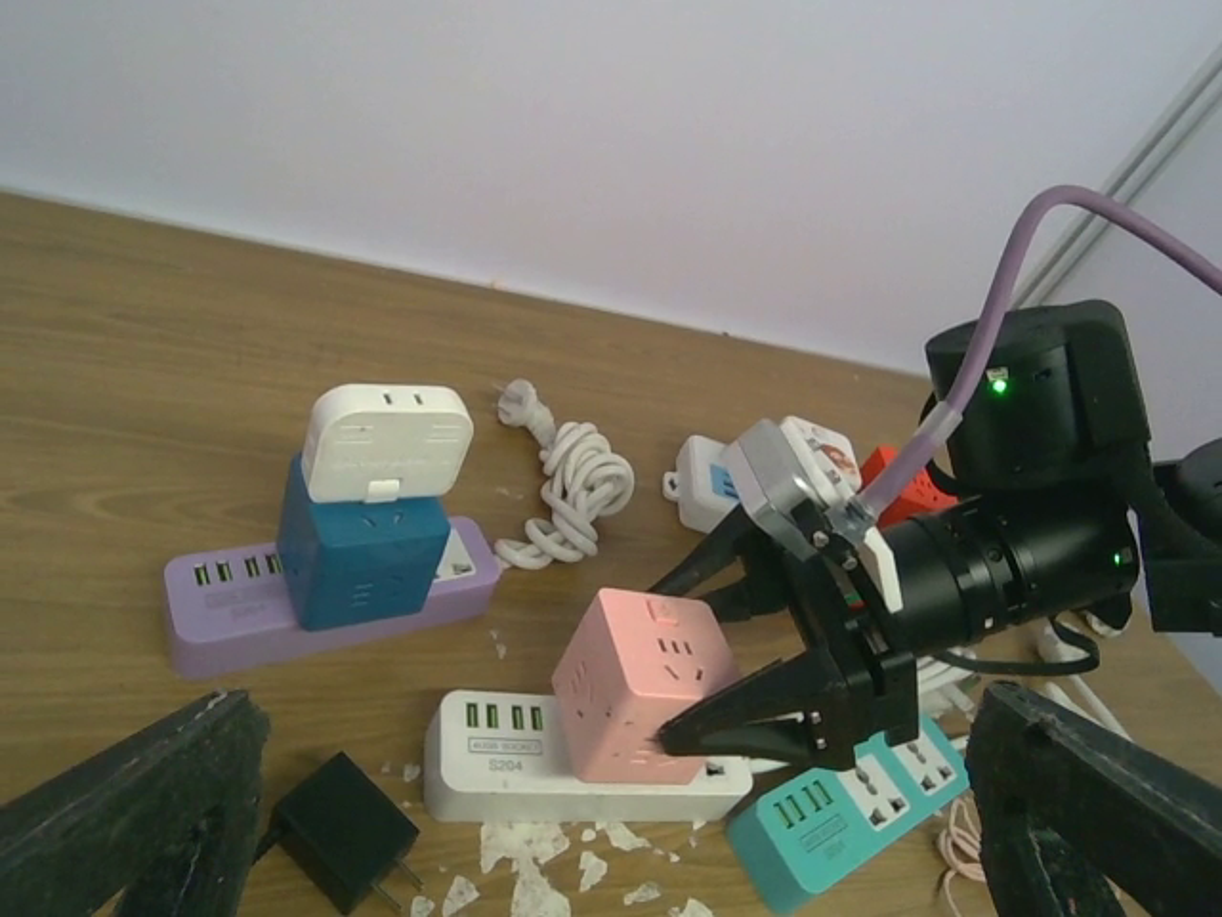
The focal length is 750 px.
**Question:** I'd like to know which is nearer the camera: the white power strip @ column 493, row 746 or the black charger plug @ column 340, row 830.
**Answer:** black charger plug

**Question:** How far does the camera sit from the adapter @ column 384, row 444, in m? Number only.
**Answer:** 0.305

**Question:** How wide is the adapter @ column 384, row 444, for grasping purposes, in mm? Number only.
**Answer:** 66

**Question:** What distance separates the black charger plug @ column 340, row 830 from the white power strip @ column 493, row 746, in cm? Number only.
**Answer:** 7.2

